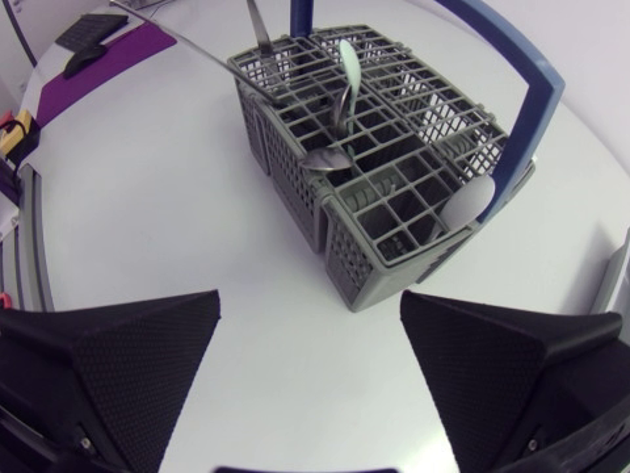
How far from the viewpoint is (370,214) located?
0.157 metres

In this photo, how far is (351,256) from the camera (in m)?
0.173

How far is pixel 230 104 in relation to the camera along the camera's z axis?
35.8 centimetres

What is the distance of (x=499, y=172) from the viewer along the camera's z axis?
0.123 metres

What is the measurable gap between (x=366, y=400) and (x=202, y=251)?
19.6 centimetres

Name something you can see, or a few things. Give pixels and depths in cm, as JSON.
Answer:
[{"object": "basket", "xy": [391, 145], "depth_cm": 17.4}, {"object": "green-handled spoon", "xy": [349, 68], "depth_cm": 14.2}]

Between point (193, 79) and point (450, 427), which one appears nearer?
point (450, 427)

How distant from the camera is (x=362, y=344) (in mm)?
232

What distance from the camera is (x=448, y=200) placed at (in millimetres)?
147

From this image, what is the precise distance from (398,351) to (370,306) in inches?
1.79

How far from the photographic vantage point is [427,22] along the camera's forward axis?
502 mm

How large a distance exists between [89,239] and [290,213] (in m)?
0.235

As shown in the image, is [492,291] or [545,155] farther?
[545,155]

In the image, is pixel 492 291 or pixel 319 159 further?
pixel 492 291

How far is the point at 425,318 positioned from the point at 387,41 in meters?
0.251

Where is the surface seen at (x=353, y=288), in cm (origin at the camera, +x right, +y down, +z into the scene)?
(2.6, 3.5, 20.1)

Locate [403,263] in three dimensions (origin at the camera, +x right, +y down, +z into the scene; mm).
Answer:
(44, 14, 143)

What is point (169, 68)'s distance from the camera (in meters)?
0.410
